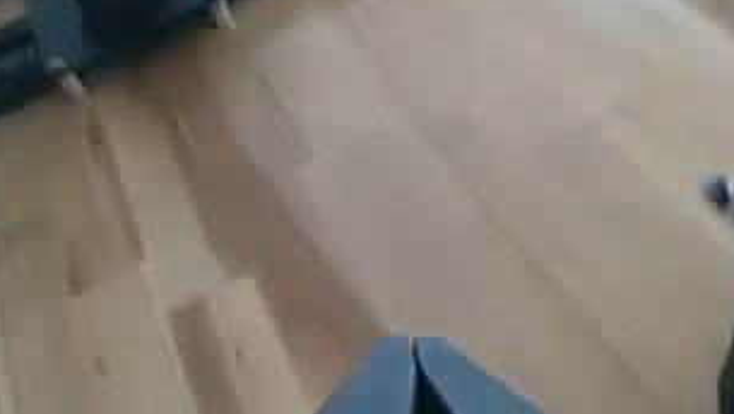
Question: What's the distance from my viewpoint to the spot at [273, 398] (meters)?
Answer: 0.322 m, roughly.

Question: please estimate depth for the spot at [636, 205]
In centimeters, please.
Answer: That's 34.2 cm.

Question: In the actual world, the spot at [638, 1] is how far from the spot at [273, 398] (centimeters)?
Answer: Estimated: 28.4 cm.

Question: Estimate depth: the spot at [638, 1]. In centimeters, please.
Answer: About 42.7 cm.

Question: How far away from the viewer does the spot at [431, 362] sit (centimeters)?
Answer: Close to 9.6 cm.

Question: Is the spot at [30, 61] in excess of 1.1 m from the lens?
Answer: No.

